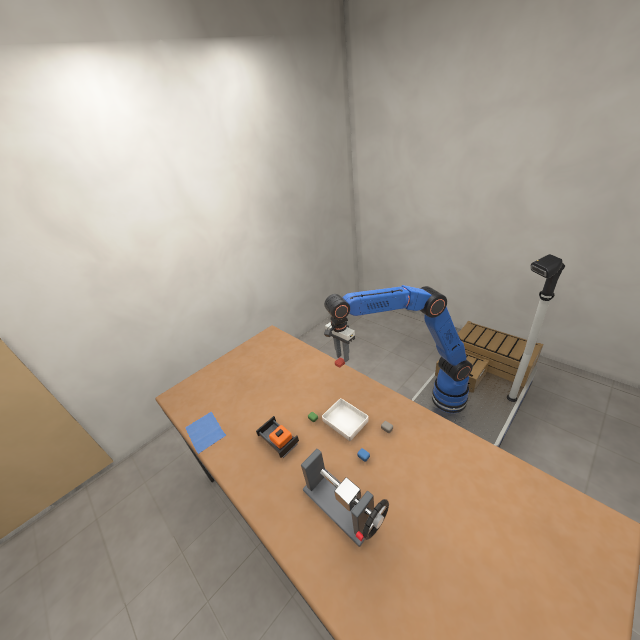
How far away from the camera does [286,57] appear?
83.14 inches

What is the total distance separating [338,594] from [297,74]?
9.695ft

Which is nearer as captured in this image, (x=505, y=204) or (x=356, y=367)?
(x=505, y=204)

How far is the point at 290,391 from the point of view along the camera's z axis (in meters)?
1.48

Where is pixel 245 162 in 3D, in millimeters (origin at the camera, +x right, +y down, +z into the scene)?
(-539, -1140, 2144)

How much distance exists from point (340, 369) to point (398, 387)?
107.2cm

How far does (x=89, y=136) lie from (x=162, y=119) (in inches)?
15.70

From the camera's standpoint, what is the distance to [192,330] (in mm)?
2270

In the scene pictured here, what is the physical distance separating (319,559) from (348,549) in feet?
0.30

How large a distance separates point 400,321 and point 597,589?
2507 millimetres

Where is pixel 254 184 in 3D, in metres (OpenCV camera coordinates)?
(-0.497, -1.029, 2.249)

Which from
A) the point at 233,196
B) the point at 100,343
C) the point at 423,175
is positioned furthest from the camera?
the point at 423,175

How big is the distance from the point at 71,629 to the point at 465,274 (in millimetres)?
3389

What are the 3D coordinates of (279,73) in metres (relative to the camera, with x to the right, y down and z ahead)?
(-0.289, -1.758, 2.113)

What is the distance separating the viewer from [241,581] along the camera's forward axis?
4.986ft

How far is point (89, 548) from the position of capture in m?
1.73

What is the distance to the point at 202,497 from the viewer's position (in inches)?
74.65

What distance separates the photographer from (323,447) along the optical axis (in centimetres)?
120.5

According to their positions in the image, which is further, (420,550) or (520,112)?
(520,112)

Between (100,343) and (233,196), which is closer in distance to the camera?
(100,343)

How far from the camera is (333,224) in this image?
9.860 feet

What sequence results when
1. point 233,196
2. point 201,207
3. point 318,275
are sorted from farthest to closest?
point 318,275
point 233,196
point 201,207

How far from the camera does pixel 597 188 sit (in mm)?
1812
